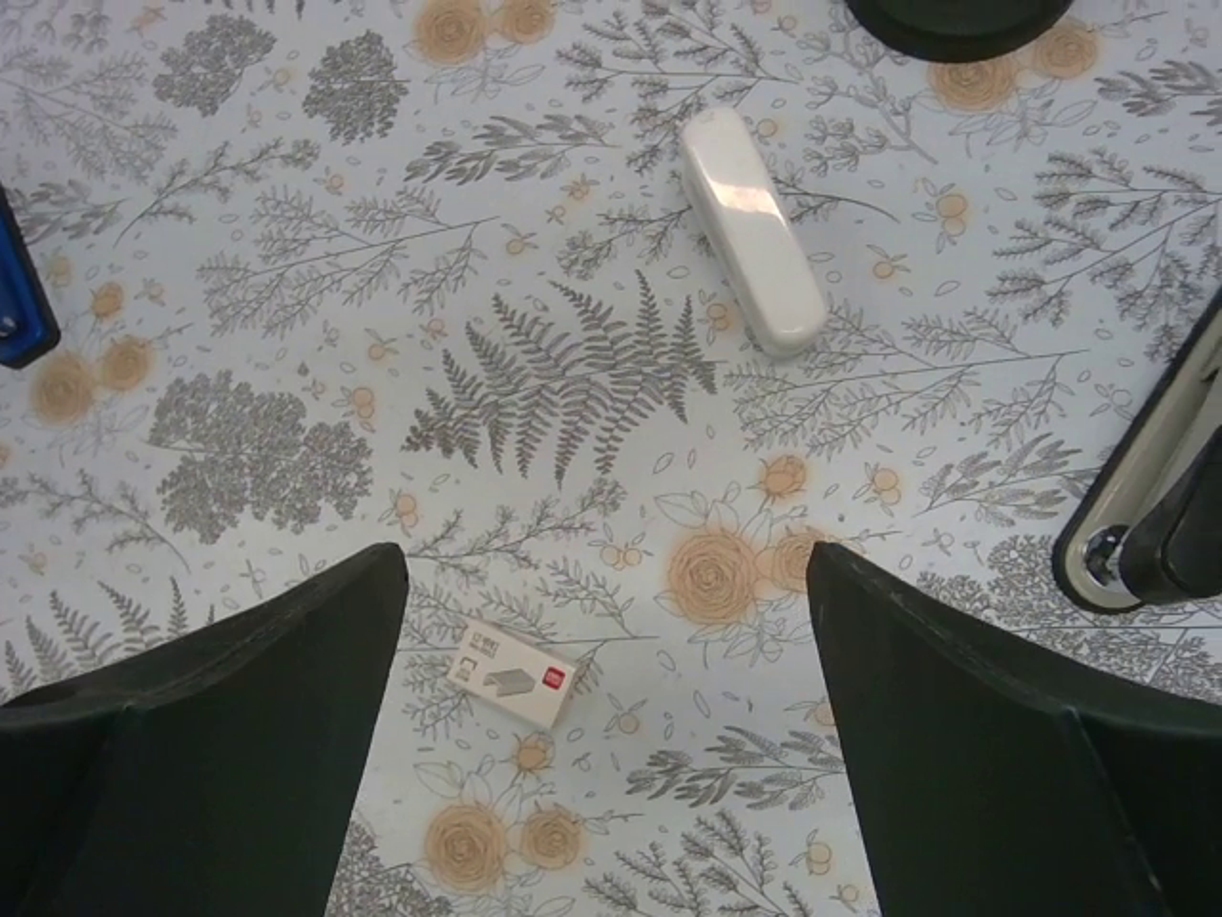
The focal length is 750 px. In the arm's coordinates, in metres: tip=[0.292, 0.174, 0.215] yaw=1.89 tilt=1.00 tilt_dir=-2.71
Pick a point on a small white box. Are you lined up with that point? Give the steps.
Small white box: at (503, 669)
Spot straight below the gripper: (686, 561)
Offset right in the image: about -0.082 m
Offset up in the image: about -0.049 m
Image right, in the arm's axes = (cos(yaw), sin(yaw)) = (cos(1.89), sin(1.89)) = (-0.314, 0.949)
Image up, in the arm's axes = (-sin(yaw), cos(yaw)) = (-0.949, -0.314)
Move = offset right * image right + offset up * image up = -0.082 * (-0.314, 0.949) + (-0.049) * (-0.949, -0.314) = (0.072, -0.062) m
New position = tip + move = (0.292, 0.174) + (0.072, -0.062) = (0.364, 0.112) m
Length of the move = sqrt(0.072^2 + (-0.062)^2) = 0.095 m
Lined up (within 0.02 m)? 0.095 >= 0.02, so no
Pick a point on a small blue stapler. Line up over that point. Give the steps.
Small blue stapler: at (27, 323)
Spot straight below the gripper: (686, 561)
Offset right in the image: about -0.354 m
Offset up in the image: about 0.127 m
Image right, in the arm's axes = (cos(yaw), sin(yaw)) = (cos(1.89), sin(1.89)) = (-0.314, 0.949)
Image up, in the arm's axes = (-sin(yaw), cos(yaw)) = (-0.949, -0.314)
Move = offset right * image right + offset up * image up = -0.354 * (-0.314, 0.949) + 0.127 * (-0.949, -0.314) = (-0.009, -0.376) m
New position = tip + move = (0.292, 0.174) + (-0.009, -0.376) = (0.283, -0.202) m
Length of the move = sqrt((-0.009)^2 + (-0.376)^2) = 0.376 m
Lined up before the move (within 0.02 m)? 0.376 >= 0.02, so no
